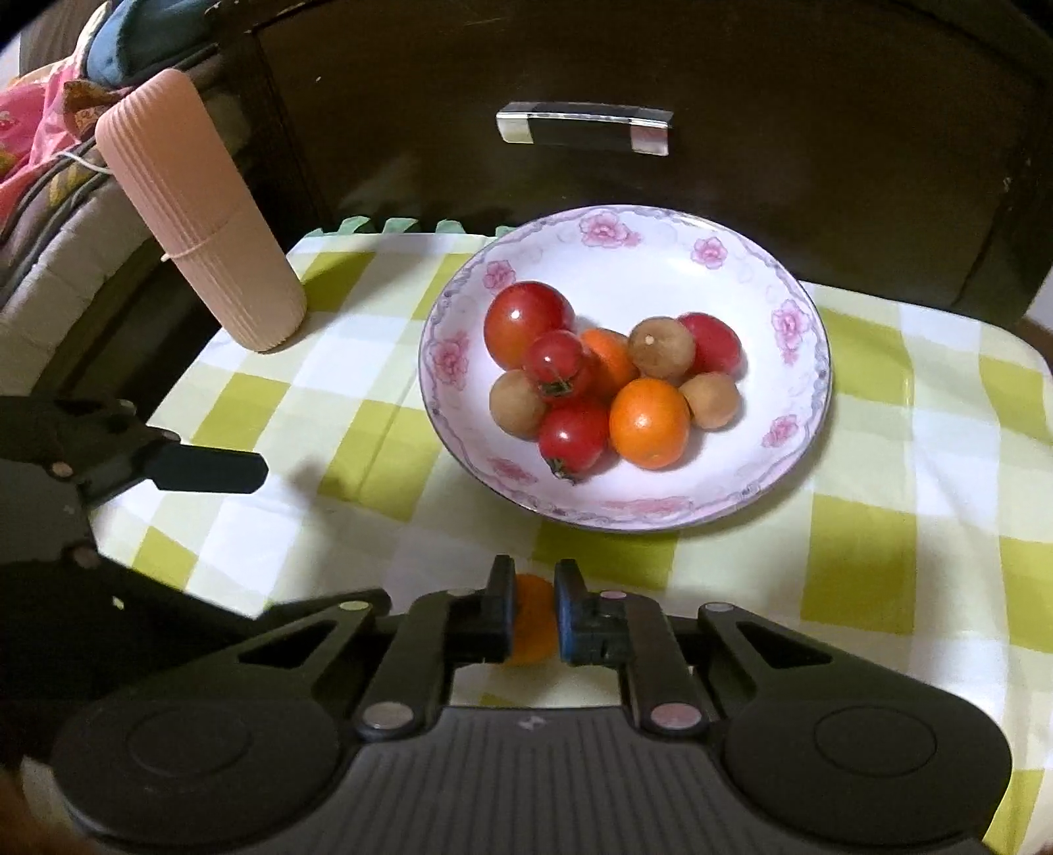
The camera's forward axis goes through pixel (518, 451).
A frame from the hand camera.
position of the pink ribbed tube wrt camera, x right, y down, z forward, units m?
(-0.164, -0.124, 0.200)
